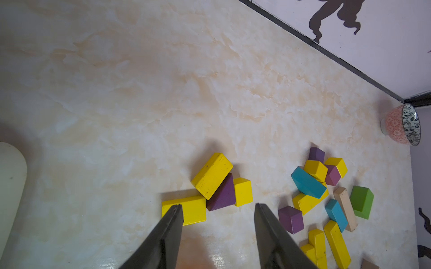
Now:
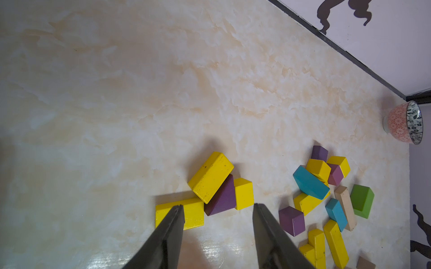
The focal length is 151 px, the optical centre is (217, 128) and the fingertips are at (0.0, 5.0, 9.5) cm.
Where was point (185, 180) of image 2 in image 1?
[188, 179]
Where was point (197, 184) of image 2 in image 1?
[199, 181]
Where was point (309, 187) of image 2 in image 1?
[307, 187]
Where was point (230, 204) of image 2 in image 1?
[230, 201]
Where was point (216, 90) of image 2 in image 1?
[215, 96]
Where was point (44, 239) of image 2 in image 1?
[64, 230]
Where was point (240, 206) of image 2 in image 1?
[240, 202]
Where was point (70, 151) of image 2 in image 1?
[88, 152]
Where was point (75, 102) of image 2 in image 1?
[93, 109]
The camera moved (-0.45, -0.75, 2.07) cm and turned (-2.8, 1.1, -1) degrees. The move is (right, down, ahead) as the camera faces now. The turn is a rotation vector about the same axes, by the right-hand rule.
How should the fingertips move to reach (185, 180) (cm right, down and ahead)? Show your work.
Same point in image 1: (188, 179)
Lens distortion: small
Corrected for the turn = (188, 179) rotated by (2.8, -1.1, 1) degrees = (185, 171)
Parallax in y = 171 - 180 = -9 px, too small to triangulate
Depth by eye ≈ 20.7 cm
Right of the camera ≈ -4.4 cm
Down from the camera ≈ 6.6 cm
From the fingertips = (right, down, depth) - fingertips = (-4.4, 6.6, 20.7) - (0.0, 5.0, 9.5) = (-4.4, 1.6, 11.2) cm
Would closing now pinch that exact spot? no
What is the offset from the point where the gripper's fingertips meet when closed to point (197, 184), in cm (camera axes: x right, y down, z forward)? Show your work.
Same point in image 1: (199, 181)
Lens distortion: small
Corrected for the turn = (199, 181) rotated by (2.8, -1.1, 1) degrees = (196, 173)
Parallax in y = 173 - 184 = -11 px
Pixels from centre = 173 - 128 = 45 px
Depth = (focal length × move down - pixels from centre × move ahead) / parallax = (151 × (-0.75) - 45 × 2.07) / (-11) = (-113.25 - 93.15) / (-11) = -206.4 / (-11) = 18.8 cm
Right of the camera ≈ -2.4 cm
Down from the camera ≈ 6.5 cm
From the fingertips = (right, down, depth) - fingertips = (-2.4, 6.5, 18.8) - (0.0, 5.0, 9.5) = (-2.4, 1.5, 9.3) cm
Would closing now pinch that exact spot? no
